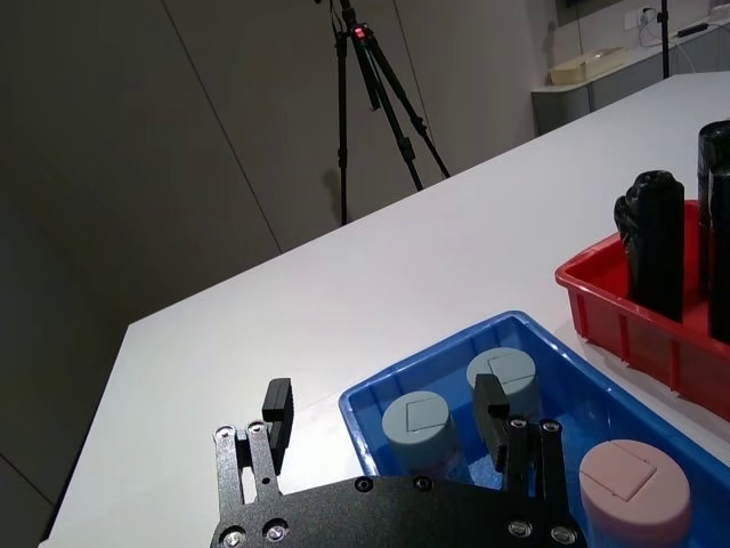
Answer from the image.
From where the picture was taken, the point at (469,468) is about 35.5 cm away.
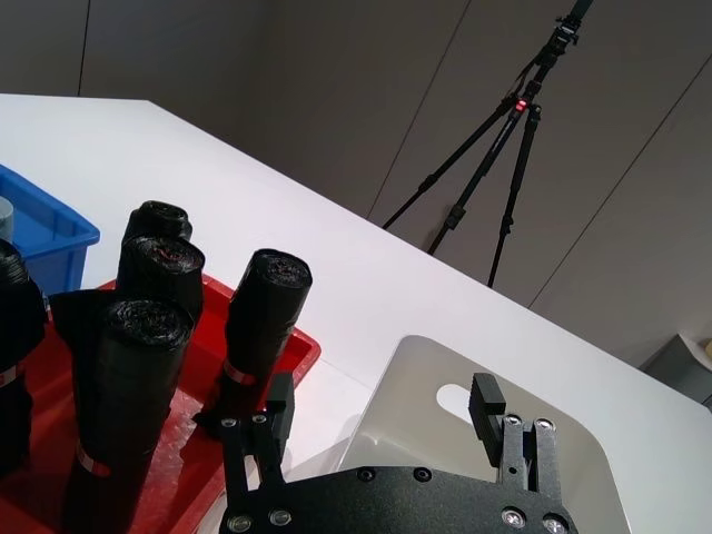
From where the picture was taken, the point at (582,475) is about 36.8 cm away.
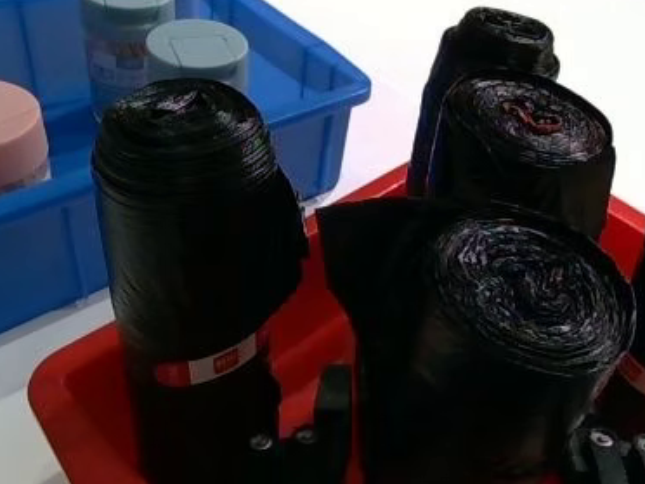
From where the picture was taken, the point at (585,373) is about 11.4 cm away.
